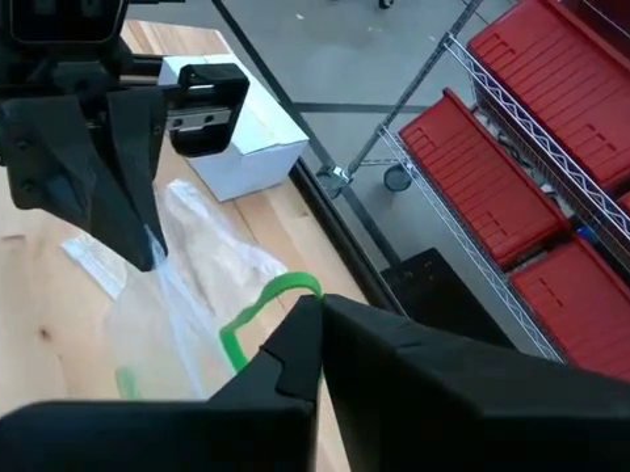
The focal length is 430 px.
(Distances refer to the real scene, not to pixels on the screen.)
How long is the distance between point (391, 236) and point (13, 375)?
159.5 centimetres

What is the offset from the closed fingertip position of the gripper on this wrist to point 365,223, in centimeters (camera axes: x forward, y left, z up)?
(164.8, -19.9, 7.0)

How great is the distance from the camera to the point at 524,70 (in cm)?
115.8

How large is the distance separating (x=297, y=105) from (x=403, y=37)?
5.615 ft

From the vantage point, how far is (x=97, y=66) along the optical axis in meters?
0.190

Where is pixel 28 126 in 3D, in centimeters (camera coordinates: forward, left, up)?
(15.7, 11.3, 4.3)

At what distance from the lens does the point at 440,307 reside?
0.780 m

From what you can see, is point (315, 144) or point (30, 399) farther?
point (315, 144)

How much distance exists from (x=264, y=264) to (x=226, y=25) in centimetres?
219.3

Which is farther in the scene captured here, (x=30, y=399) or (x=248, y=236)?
(x=248, y=236)

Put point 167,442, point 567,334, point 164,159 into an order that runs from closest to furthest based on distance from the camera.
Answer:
point 167,442 → point 164,159 → point 567,334

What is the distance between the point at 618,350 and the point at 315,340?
127.8cm

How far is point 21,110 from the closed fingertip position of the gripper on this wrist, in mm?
139

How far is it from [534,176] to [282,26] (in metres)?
1.838

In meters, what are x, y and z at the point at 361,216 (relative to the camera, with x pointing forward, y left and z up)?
(1.771, -0.185, 0.078)

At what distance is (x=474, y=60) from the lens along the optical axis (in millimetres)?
1217

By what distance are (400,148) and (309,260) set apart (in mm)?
1107

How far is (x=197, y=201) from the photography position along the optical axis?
459mm

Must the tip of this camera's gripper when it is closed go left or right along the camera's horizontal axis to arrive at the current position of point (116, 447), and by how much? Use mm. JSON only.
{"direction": "left", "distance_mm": 17}

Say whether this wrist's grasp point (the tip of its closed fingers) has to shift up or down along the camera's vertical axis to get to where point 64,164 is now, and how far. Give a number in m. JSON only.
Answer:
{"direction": "up", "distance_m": 0.048}

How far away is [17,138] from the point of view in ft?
0.520

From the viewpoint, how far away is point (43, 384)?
0.293 meters

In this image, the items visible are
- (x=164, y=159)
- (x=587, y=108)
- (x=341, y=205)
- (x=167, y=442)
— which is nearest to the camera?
(x=167, y=442)

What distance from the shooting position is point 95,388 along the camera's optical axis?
308mm

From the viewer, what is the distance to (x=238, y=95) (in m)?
0.238

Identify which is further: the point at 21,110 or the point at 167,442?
the point at 21,110

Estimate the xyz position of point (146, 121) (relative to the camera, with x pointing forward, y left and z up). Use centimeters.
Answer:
(18.6, 7.6, 5.2)
